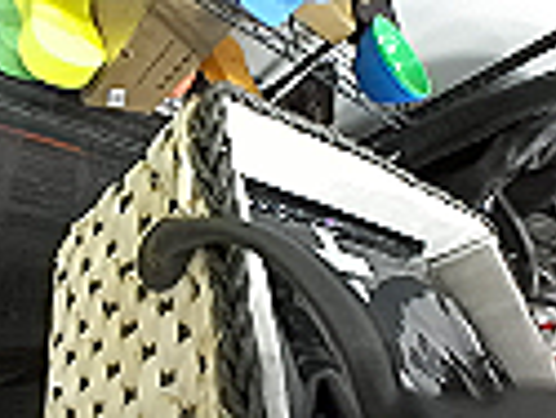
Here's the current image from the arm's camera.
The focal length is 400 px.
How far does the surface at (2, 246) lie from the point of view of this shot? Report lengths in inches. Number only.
30.1
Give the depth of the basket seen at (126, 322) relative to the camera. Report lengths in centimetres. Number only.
16.4
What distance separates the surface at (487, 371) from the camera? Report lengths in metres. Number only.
0.358
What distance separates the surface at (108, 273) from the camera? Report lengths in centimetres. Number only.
18.4
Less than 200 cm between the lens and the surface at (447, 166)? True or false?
true
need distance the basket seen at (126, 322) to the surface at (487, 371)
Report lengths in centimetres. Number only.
33.3
